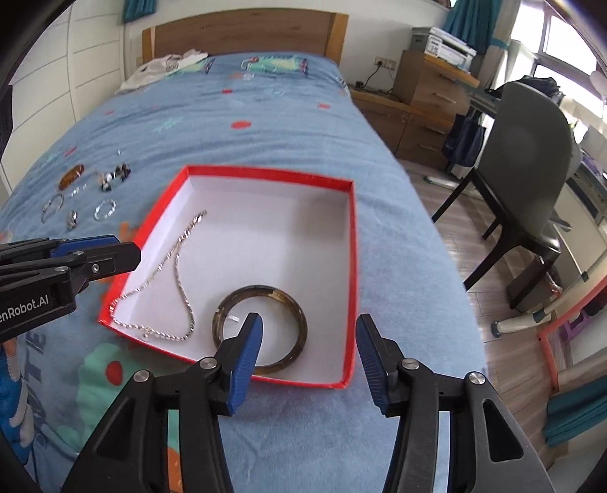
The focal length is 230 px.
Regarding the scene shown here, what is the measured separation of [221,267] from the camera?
0.213 m

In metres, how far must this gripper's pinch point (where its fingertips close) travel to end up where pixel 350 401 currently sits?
0.078

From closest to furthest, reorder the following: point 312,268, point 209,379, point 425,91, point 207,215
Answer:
point 209,379
point 312,268
point 207,215
point 425,91

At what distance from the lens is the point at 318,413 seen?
5.53 inches

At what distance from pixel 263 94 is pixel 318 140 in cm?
43.0

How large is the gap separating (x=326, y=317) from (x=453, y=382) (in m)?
0.132

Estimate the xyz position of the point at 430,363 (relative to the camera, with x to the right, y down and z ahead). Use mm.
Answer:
(108, 93, 173)

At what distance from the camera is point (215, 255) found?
0.221 meters

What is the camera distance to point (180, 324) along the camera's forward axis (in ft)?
0.574

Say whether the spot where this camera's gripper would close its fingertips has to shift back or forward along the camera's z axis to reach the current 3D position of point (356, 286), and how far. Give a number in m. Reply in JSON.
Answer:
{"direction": "forward", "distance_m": 0.047}

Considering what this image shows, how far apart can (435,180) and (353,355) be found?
5.263 ft

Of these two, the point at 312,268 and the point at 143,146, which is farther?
the point at 143,146

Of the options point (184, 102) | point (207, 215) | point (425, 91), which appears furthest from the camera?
point (425, 91)

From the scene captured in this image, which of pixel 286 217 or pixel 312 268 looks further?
pixel 286 217

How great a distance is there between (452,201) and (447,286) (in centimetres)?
89.2

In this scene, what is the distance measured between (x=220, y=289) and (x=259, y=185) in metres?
0.130

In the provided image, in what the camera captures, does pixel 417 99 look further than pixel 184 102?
Yes

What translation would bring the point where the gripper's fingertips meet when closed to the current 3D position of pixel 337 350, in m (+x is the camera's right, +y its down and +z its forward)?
(0.021, 0.037, 0.047)

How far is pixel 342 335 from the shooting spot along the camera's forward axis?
183mm

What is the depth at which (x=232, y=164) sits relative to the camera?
318 millimetres

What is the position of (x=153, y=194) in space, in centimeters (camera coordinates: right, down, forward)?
(-21.3, -8.7, 26.0)

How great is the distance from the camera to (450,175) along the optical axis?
1.528m

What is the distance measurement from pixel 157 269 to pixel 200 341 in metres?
0.091

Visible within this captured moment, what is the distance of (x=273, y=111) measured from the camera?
0.503 m

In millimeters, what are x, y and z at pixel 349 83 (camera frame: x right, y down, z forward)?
(298, -1302, 1363)

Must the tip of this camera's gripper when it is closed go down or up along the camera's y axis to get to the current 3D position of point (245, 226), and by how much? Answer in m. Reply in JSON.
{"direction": "up", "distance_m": 0.071}

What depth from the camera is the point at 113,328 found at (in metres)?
0.131
